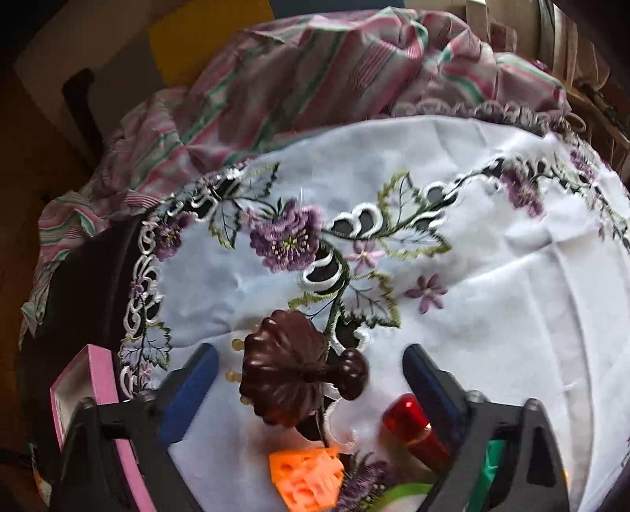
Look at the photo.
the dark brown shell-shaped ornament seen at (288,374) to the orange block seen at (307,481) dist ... 6 centimetres
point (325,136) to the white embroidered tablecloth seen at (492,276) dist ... 20 centimetres
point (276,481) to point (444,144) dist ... 32 centimetres
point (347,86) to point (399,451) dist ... 40 centimetres
